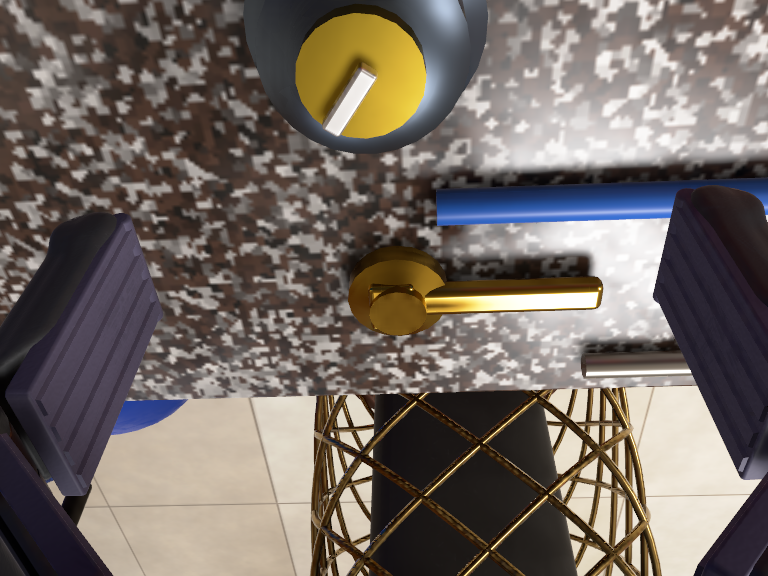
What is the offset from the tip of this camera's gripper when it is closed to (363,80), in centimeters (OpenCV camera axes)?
(-0.8, -4.0, 2.5)

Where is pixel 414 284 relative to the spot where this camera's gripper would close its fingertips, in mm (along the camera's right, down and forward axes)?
(7, 6, 114)

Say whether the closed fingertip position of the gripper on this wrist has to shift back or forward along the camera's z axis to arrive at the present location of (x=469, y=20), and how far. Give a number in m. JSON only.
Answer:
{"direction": "forward", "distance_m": 0.049}

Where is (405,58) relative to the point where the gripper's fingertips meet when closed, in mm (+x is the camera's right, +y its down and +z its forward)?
(2, -45, 26)

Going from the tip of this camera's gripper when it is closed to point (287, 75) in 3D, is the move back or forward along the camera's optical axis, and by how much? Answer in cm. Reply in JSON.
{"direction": "forward", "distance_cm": 3.5}

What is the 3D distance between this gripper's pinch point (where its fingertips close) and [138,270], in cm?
4.8

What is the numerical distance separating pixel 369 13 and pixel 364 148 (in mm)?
39

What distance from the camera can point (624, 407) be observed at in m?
0.894

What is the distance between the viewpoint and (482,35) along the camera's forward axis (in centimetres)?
19.0

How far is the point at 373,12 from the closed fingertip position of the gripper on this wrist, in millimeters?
57

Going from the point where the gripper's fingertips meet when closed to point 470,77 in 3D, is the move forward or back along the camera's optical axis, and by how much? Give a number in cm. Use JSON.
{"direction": "forward", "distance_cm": 6.1}

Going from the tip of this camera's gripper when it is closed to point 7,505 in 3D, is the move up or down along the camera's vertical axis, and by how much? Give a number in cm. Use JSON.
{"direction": "down", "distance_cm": 3.2}

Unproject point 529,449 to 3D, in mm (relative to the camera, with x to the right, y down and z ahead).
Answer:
(219, 243, 1085)

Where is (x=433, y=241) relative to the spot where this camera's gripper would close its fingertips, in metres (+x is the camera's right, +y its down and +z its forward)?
(0.014, -0.009, 0.116)

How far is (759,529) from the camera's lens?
7.5 centimetres

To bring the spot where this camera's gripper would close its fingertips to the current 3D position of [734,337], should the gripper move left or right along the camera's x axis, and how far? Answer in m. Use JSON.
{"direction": "right", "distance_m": 0.049}

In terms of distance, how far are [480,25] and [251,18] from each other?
59mm

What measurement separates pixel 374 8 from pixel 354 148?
0.127 feet

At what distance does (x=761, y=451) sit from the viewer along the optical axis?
0.336ft

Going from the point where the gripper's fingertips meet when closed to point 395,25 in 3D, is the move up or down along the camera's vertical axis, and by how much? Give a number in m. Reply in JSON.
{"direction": "up", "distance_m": 0.050}
